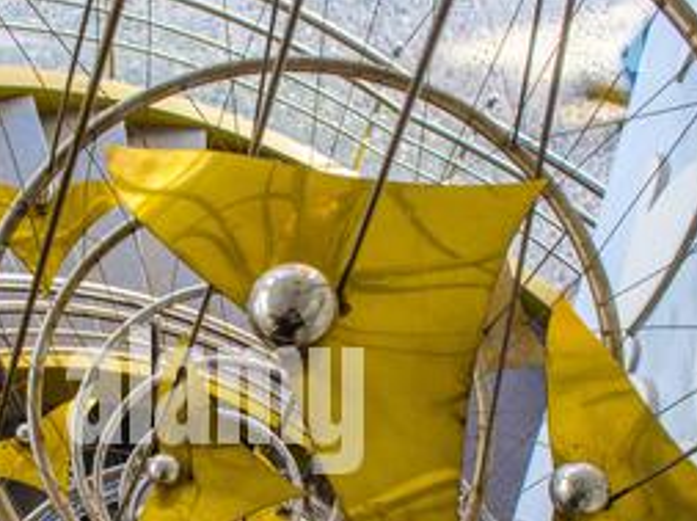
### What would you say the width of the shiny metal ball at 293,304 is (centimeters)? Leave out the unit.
9.7

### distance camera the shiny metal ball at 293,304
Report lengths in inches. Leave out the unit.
55.1

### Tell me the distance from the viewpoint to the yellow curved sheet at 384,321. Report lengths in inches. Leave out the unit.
57.8

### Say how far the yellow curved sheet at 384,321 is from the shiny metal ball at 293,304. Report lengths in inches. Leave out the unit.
5.1

